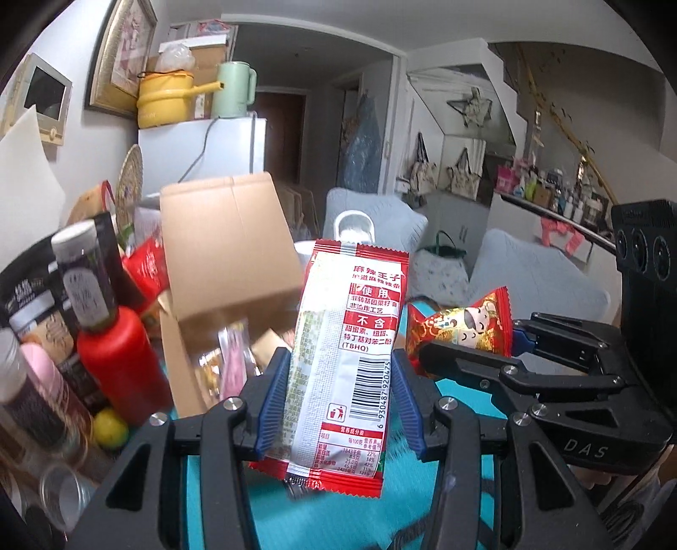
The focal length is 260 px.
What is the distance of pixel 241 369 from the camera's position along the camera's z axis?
0.29m

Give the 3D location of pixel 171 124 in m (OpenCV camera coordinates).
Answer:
(-0.602, -0.587, 0.661)

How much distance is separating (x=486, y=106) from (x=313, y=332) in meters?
2.96

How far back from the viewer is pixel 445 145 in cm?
200.9

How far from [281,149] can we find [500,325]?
3999 mm

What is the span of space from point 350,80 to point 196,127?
7.430 feet

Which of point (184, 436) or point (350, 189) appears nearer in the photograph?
point (184, 436)

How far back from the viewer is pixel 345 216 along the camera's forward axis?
578 mm

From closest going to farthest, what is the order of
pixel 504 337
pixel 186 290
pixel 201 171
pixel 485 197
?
pixel 504 337, pixel 186 290, pixel 201 171, pixel 485 197

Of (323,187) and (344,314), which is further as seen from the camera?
(323,187)

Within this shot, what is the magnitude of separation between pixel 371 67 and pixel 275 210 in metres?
2.30

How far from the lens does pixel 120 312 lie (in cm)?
23.5

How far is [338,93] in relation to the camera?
2619 millimetres

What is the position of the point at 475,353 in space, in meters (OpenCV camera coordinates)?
(0.064, 0.031, 0.106)

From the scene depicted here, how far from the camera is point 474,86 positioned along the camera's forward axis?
1.69 meters

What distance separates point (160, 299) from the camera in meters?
0.39

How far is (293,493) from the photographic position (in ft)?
0.74

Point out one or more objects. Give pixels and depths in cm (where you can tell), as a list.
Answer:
- open cardboard box (224,271): 38.6 cm
- yellow-green fruit (111,430)
- red bottle (121,356): 20.2 cm
